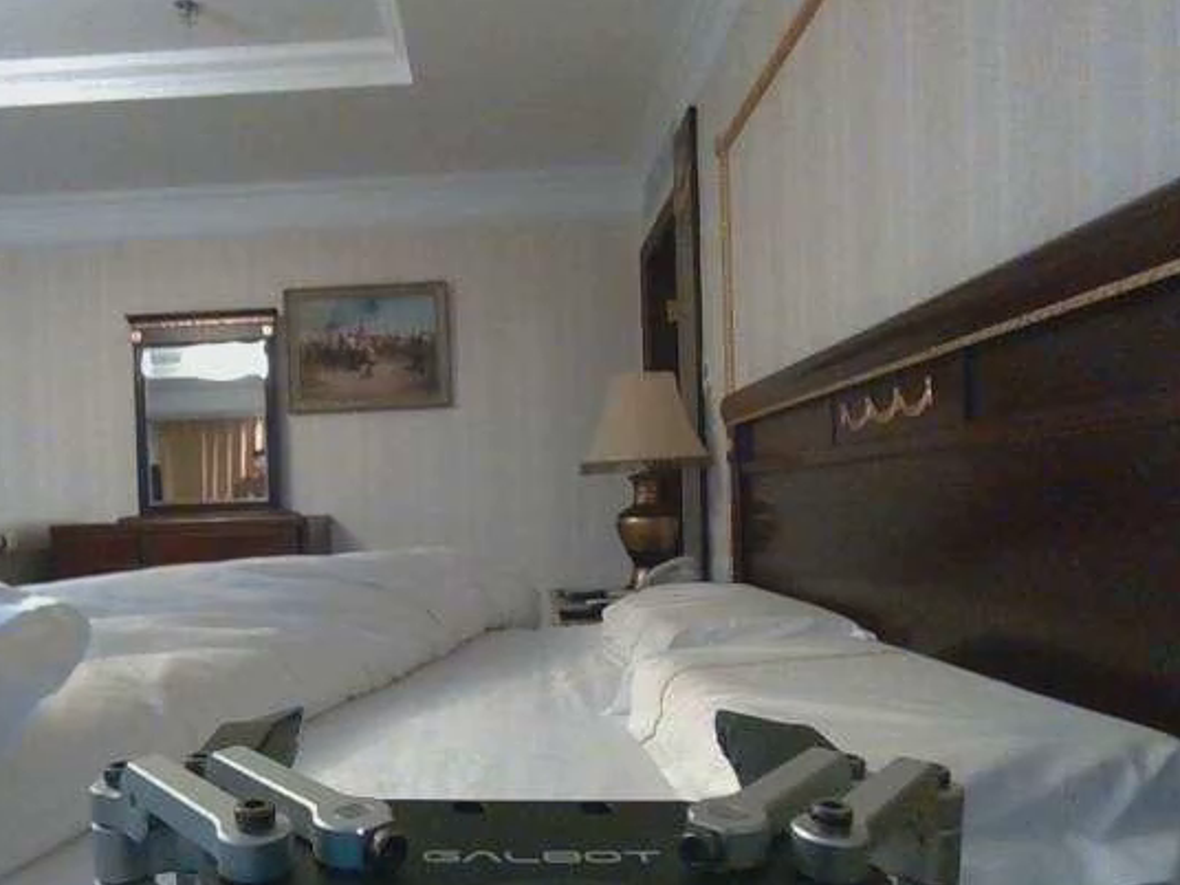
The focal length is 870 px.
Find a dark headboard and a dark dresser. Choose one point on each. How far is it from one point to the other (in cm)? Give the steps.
Dark headboard: pixel (996, 527), depth ≈ 112.6 cm
Dark dresser: pixel (135, 542), depth ≈ 374.7 cm
Offset in the image plane ≈ 213.0 cm
Depth offset = 374.7 − 112.6 = 262.1 cm
Distance = √(offset in the image plane² + depth offset²) = √(213.0² + 262.1²) = 337.7 cm
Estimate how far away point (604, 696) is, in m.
1.46
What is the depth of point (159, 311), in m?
4.21
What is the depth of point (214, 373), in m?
4.18
